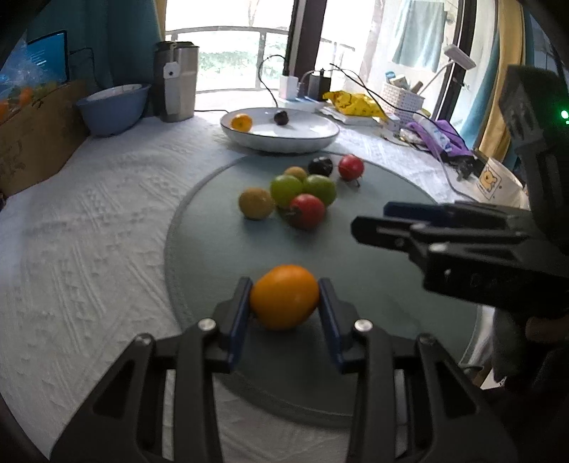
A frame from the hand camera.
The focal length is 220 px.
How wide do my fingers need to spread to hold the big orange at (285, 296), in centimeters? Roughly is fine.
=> About 4 cm.
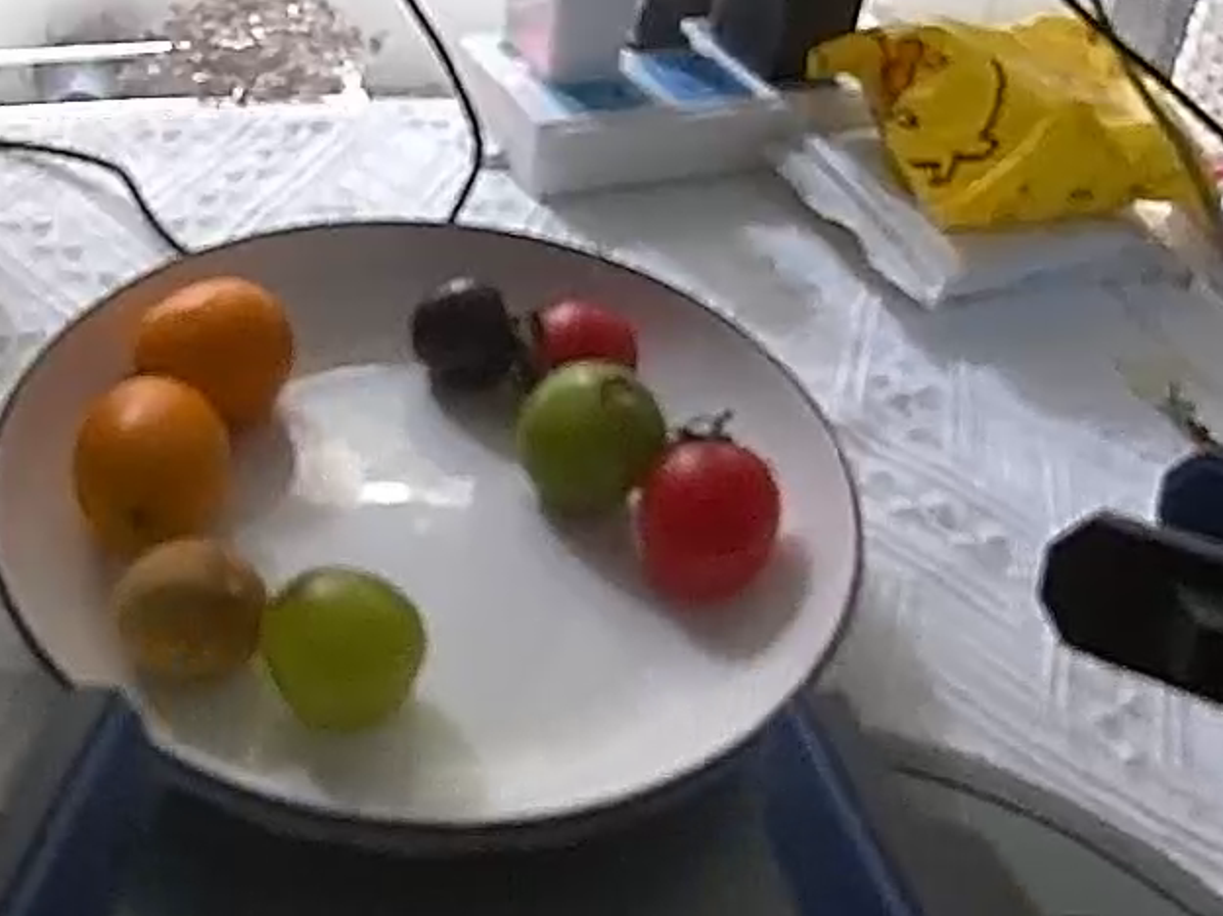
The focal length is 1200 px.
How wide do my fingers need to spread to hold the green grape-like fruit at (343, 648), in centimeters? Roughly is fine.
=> About 3 cm.
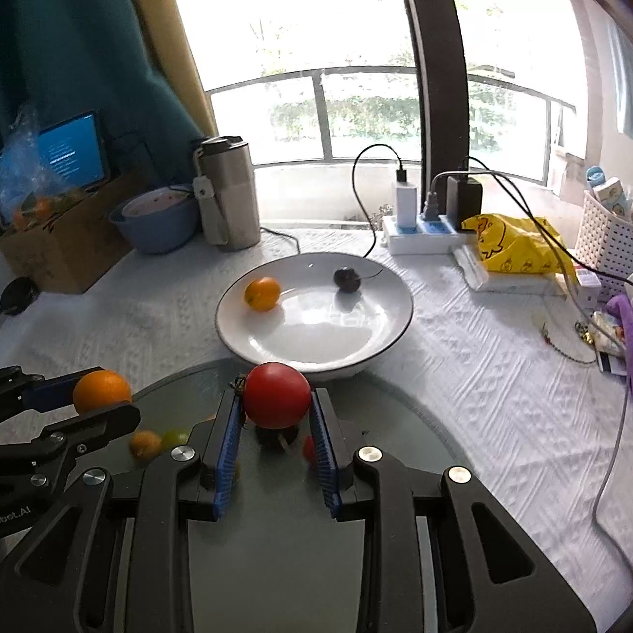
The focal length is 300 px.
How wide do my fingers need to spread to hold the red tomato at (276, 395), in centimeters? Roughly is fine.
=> About 3 cm.
